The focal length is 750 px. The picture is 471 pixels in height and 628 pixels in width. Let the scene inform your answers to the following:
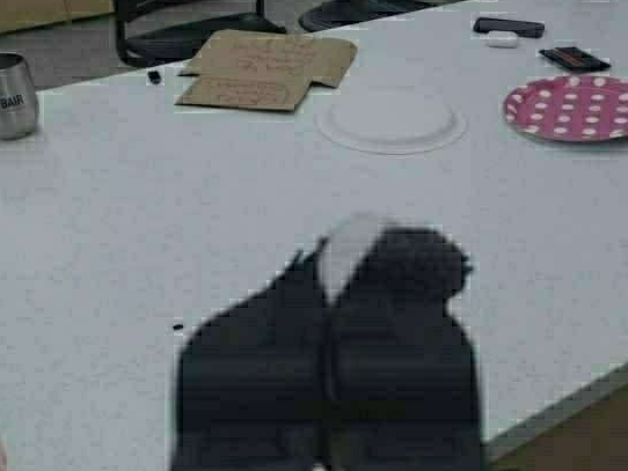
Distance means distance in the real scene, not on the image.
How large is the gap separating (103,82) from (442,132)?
0.56 metres

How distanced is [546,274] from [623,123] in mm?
361

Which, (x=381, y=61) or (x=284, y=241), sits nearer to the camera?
(x=284, y=241)

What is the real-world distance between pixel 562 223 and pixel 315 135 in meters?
0.36

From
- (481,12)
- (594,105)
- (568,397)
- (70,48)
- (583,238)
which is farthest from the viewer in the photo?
(70,48)

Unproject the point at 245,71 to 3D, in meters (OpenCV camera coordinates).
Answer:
(-0.109, -0.262, 1.193)

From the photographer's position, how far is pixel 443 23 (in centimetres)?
139.6

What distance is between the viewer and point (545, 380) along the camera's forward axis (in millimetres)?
637

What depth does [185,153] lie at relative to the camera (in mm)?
999

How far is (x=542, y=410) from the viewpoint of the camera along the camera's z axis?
2.001 ft

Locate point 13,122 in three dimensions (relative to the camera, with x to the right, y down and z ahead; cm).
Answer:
(-40.4, -15.4, 103.0)

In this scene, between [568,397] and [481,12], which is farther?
[481,12]

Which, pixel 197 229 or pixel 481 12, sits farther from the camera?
pixel 481 12

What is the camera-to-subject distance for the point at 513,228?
32.56 inches

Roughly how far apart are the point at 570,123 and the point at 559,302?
393mm

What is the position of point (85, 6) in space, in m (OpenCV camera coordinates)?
(-1.190, -1.198, 3.944)

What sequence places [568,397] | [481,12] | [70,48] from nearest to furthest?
[568,397]
[481,12]
[70,48]

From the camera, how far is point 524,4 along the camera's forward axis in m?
1.50

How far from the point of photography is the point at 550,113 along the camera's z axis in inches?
41.16

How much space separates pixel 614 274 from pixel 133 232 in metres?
0.52

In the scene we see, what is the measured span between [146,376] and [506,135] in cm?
59.7

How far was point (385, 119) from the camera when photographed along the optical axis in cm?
105.4

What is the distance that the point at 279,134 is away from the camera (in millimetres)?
1031
